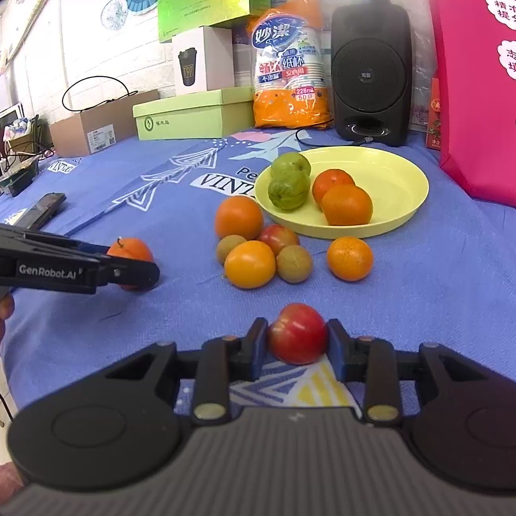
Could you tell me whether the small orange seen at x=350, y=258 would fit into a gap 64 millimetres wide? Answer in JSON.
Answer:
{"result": true}
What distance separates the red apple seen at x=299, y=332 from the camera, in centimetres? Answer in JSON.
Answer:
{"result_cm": 12.5}
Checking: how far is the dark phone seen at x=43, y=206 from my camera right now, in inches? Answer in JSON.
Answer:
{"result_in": 12.9}
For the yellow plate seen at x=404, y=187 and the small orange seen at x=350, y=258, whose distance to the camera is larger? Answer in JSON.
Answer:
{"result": "yellow plate"}
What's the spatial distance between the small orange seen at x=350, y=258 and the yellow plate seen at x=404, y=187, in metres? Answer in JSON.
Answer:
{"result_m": 0.162}
